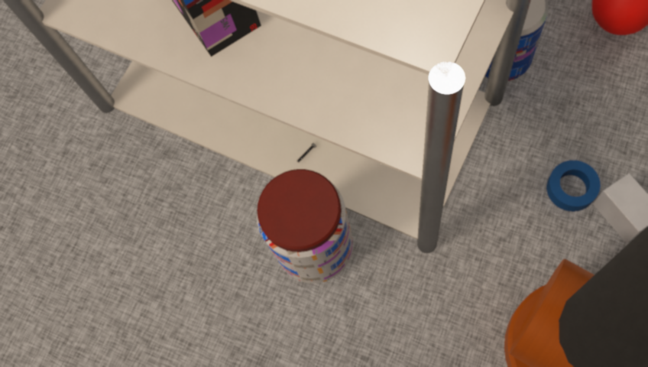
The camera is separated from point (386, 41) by 466 millimetres.
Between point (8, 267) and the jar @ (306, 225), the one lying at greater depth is point (8, 267).
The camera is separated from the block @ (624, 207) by 764 millimetres.
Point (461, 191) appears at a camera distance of 836 millimetres.
